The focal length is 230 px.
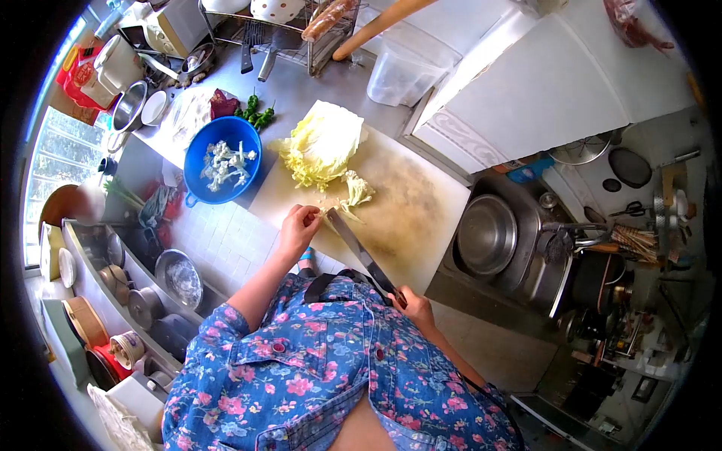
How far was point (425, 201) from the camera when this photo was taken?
599 mm

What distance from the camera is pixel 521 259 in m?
0.775

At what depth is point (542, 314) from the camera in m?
0.766

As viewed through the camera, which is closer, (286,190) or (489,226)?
(286,190)

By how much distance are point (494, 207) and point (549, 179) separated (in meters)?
0.331

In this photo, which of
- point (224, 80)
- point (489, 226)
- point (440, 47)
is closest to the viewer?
point (440, 47)

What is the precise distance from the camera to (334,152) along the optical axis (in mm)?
525

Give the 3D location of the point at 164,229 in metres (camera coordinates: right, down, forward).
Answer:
(-1.368, 0.074, 1.078)

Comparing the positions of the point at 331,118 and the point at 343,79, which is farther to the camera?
the point at 343,79

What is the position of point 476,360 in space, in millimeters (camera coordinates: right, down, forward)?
(843, 1132, 1439)

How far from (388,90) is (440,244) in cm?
44.5

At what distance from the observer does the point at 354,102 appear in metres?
0.665

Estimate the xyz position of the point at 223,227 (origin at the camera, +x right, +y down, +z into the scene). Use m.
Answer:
(-0.895, 0.056, 1.204)

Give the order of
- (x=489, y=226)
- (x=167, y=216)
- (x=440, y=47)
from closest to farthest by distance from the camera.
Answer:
(x=440, y=47), (x=489, y=226), (x=167, y=216)

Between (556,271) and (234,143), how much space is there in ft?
4.768

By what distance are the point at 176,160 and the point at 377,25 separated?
24.77 inches

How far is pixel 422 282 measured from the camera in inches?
23.36

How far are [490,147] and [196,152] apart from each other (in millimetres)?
687

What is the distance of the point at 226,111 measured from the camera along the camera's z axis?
0.480 metres

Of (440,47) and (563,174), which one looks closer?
(440,47)

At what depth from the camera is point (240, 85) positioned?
51.2cm

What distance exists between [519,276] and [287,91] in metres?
1.021

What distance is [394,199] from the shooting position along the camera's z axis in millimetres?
583
